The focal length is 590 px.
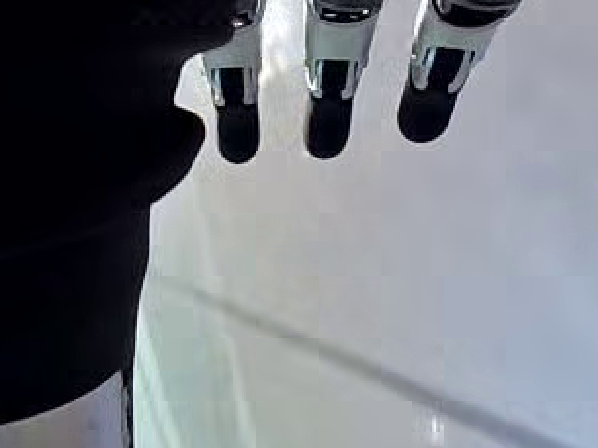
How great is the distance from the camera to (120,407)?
0.217 feet

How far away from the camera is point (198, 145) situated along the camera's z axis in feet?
0.204

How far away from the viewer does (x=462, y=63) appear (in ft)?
0.472

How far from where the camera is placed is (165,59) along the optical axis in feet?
0.170

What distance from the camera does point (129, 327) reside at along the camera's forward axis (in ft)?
0.221

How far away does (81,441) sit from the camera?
6.1cm

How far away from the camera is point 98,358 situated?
6.1 centimetres

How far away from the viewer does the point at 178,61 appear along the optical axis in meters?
0.054
